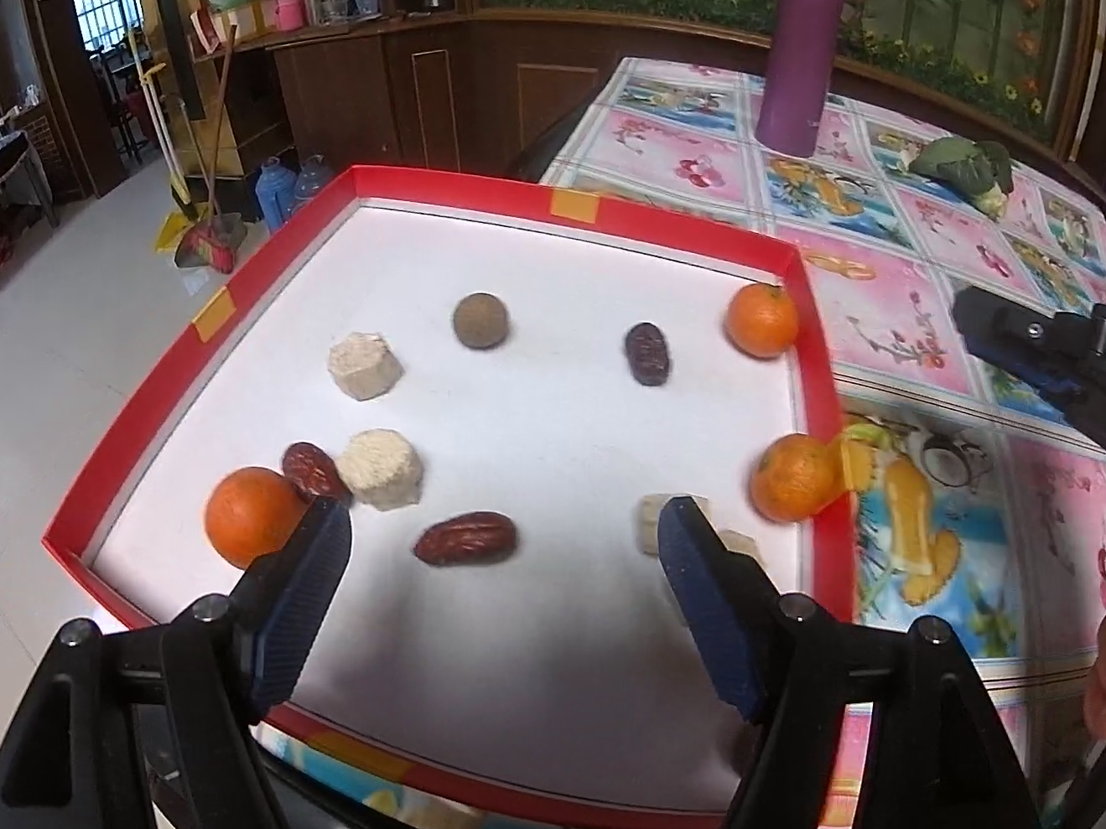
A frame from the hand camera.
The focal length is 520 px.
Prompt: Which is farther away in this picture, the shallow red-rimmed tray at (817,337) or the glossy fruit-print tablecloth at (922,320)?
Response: The glossy fruit-print tablecloth.

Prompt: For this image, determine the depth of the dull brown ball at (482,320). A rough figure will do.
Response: About 21cm.

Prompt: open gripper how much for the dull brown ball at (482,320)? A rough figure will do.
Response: About 2cm.

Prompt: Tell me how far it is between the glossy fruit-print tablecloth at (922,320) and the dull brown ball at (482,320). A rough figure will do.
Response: About 27cm.

